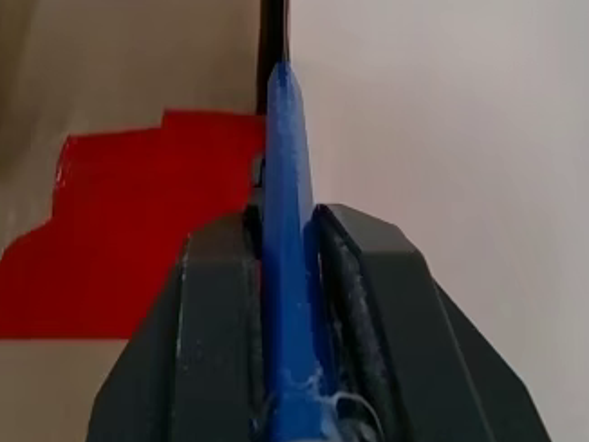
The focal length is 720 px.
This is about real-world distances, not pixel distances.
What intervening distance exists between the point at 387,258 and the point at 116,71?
0.327ft

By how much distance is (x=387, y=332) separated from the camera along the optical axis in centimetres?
6.7

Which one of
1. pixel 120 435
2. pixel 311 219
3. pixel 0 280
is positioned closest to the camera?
pixel 120 435

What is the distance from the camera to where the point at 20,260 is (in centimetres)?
14.3

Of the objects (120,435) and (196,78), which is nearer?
(120,435)

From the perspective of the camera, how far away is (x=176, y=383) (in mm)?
62

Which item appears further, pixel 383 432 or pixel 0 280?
pixel 0 280

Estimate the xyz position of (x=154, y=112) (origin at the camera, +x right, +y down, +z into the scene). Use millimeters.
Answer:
(-30, -23, 149)

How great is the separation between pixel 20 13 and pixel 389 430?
14.0cm

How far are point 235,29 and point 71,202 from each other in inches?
2.01

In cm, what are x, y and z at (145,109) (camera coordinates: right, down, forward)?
(-3.2, -2.4, 15.0)

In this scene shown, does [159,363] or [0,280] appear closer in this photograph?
[159,363]

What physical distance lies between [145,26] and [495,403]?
12.1 centimetres

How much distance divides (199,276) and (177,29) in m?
0.097

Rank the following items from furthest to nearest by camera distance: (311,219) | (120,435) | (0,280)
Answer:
(0,280)
(311,219)
(120,435)

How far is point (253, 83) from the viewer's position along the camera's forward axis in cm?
14.8

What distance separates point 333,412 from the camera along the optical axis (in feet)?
0.210

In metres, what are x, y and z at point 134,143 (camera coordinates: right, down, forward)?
(-0.034, -0.016, 0.148)

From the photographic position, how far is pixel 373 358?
6.6 centimetres

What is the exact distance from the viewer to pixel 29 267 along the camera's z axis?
14.3 cm

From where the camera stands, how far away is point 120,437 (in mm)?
60

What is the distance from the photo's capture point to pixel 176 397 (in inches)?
2.41

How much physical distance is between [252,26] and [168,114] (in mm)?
27
